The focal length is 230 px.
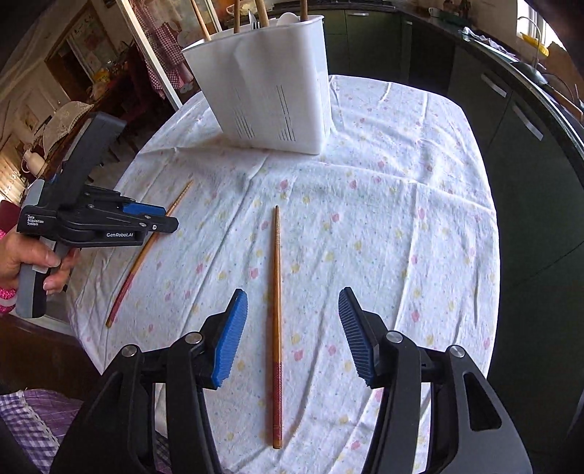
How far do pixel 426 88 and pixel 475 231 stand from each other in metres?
1.20

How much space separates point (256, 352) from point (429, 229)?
0.19m

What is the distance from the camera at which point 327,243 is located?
20.2cm

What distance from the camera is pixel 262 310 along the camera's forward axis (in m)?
0.18

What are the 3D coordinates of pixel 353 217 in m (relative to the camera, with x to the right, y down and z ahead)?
(0.061, -0.022, 0.209)

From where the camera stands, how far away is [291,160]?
0.841ft

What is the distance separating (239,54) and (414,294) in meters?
0.26

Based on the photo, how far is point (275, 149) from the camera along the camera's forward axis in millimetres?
268

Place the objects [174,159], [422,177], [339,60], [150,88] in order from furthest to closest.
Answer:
1. [339,60]
2. [150,88]
3. [174,159]
4. [422,177]

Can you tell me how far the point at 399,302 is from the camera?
6.51 inches

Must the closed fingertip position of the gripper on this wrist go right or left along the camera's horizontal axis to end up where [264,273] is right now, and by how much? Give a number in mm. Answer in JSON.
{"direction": "left", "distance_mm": 24}

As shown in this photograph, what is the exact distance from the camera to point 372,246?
192mm

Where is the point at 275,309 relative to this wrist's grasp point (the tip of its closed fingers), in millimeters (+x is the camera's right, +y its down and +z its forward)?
(-13, 21, 52)

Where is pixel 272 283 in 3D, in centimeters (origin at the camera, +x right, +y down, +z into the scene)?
(-1.5, 3.7, 19.4)

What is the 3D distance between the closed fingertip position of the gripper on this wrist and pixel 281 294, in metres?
0.06

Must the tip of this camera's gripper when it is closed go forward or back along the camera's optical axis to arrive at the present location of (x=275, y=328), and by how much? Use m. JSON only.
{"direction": "forward", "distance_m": 0.046}

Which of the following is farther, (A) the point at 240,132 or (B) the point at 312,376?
(A) the point at 240,132

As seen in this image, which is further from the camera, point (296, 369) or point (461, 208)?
point (461, 208)

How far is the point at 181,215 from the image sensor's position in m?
0.25

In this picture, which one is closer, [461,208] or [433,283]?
[433,283]

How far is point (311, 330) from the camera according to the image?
6.73 inches

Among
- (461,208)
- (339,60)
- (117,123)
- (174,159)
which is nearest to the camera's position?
(117,123)

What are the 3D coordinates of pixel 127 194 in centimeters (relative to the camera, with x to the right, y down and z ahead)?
(-27.9, -7.9, 30.8)

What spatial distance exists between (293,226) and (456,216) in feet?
0.56

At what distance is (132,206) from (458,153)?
415mm

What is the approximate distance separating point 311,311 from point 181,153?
12.16 inches

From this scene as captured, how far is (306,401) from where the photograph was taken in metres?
0.14
